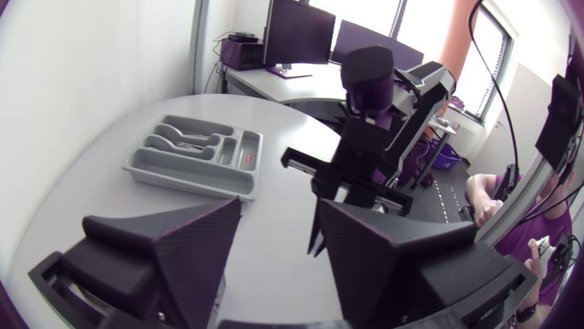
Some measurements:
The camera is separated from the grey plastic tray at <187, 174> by fifty-one centimetres.
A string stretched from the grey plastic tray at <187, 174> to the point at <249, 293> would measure thirty-four centimetres.
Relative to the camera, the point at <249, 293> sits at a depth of thirty-one centimetres.
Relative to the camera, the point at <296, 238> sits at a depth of forty-three centimetres.
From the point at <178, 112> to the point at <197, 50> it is thirty-one centimetres.
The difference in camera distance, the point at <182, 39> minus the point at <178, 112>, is twenty-five centimetres.
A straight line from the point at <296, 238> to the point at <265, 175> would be twenty-one centimetres long.
